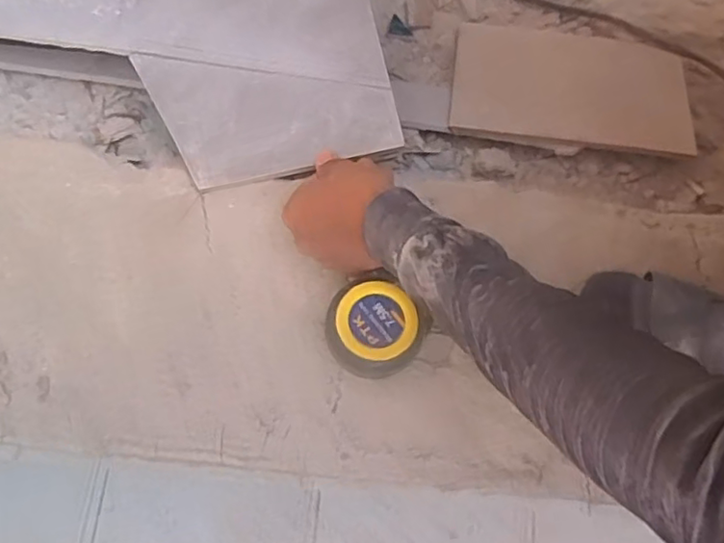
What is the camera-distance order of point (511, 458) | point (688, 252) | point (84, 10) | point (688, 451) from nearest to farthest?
point (688, 451)
point (511, 458)
point (688, 252)
point (84, 10)

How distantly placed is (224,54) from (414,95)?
0.187 meters

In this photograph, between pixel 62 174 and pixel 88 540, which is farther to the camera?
pixel 88 540

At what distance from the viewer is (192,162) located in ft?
1.680

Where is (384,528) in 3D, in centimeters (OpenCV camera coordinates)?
(2.1, 24.1, 58.6)

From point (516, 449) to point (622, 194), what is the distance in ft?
0.923

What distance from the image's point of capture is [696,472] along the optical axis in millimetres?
234

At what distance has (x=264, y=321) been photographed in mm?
480

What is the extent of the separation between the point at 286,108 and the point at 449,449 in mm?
300

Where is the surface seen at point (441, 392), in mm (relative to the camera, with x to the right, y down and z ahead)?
(59, 90, 465)

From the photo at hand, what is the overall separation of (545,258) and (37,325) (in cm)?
40.0

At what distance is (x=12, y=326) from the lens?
476 millimetres

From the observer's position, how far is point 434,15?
66.0cm

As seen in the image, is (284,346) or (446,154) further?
(446,154)

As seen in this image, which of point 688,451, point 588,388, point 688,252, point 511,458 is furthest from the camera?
point 688,252

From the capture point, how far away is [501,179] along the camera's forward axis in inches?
23.02

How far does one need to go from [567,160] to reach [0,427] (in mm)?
526

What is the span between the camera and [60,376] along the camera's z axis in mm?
465

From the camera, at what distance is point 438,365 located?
469 millimetres

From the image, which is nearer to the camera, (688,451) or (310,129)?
(688,451)

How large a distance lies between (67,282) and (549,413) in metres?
0.378

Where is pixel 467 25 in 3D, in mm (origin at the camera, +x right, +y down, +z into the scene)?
(111, -258, 656)

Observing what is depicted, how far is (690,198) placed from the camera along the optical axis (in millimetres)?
591
